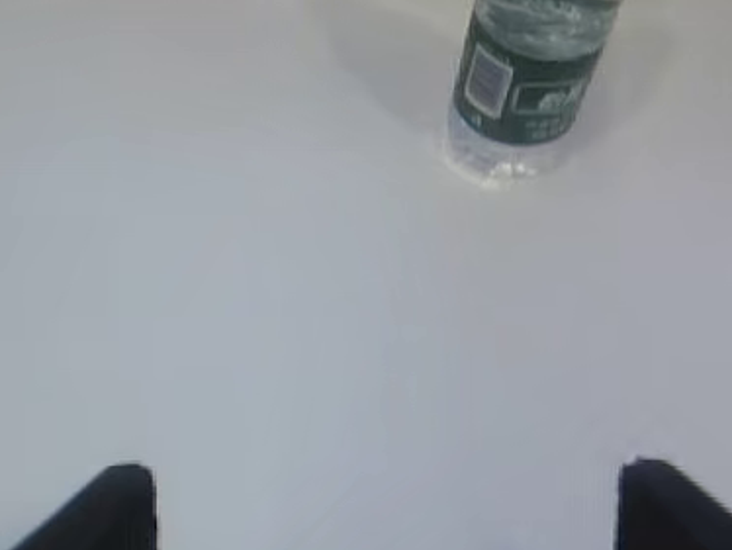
**Question:** How far off is pixel (181, 478) from whoever took this picture? Answer in cm. Format: JSON
**Answer:** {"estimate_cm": 36.3}

**Question:** distance from pixel (468, 417) to pixel (8, 547)? Answer in cm. Format: JSON
**Answer:** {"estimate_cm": 17.9}

**Question:** Estimate the distance from the camera to pixel (8, 547). Answer in cm. Format: JSON
**Answer:** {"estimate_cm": 34.3}

